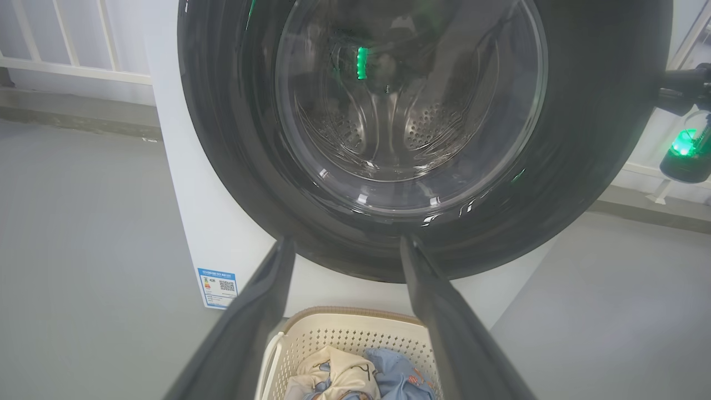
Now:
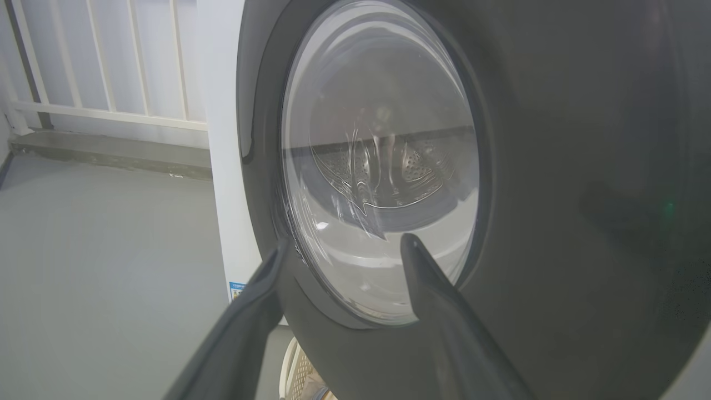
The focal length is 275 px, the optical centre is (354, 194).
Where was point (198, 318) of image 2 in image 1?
[166, 305]
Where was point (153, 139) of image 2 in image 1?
[123, 99]
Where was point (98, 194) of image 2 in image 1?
[62, 160]
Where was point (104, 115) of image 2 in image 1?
[65, 70]
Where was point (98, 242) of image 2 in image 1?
[58, 215]
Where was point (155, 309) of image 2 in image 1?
[117, 294]
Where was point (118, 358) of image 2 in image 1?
[72, 352]
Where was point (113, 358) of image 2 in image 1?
[66, 352]
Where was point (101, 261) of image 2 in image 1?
[60, 238]
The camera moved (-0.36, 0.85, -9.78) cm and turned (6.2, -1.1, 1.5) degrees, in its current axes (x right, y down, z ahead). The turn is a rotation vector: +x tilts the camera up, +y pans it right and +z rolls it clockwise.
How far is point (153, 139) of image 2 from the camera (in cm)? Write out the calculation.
Same point in image 1: (123, 99)
Lens distortion: too large to triangulate
Depth ≈ 119.9 cm
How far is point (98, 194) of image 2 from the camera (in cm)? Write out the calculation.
Same point in image 1: (62, 160)
Lens distortion: too large to triangulate
Depth ≈ 101.0 cm
